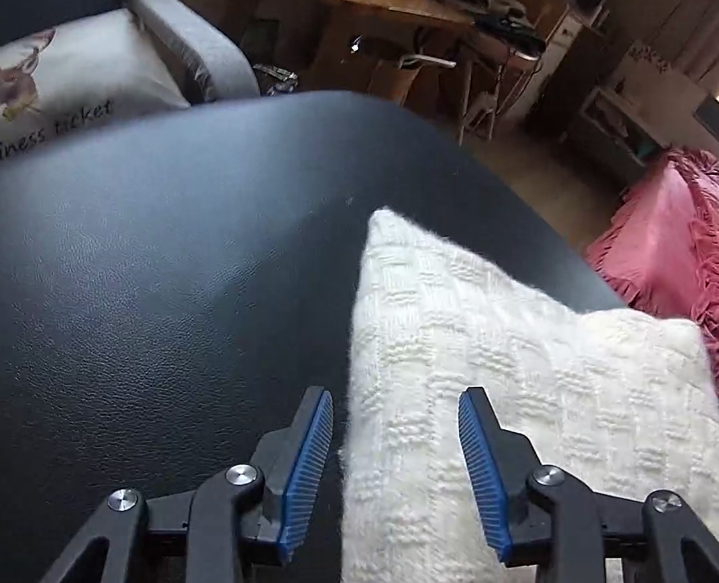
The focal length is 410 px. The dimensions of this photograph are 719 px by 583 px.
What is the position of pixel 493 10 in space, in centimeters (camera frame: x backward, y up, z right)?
(-118.8, 104.8, 47.2)

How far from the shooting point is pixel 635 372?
19.2 cm

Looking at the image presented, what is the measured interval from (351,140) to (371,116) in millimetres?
68

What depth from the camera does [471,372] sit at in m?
0.176

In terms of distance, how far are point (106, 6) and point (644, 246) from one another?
48.21 inches

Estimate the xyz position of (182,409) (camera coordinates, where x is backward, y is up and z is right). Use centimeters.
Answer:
(-18.6, -5.9, -9.0)

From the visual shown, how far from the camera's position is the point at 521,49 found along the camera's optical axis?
4.040 feet

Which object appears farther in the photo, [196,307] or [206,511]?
[196,307]

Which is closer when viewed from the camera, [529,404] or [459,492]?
[459,492]

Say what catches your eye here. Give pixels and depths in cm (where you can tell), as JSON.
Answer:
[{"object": "black leather seat", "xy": [107, 303], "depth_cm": 20.3}, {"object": "pink ruffled bedding", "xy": [710, 264], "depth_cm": 70.6}, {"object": "folded white knit sweater", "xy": [511, 423]}]

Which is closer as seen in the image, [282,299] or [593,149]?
[282,299]

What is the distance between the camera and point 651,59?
1.703 meters

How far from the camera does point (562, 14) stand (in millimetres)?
1343

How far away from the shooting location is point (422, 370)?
0.177 m

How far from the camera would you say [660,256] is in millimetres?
681

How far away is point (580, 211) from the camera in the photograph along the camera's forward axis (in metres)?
1.758

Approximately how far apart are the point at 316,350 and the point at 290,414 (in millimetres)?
42

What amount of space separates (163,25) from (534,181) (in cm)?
171.2
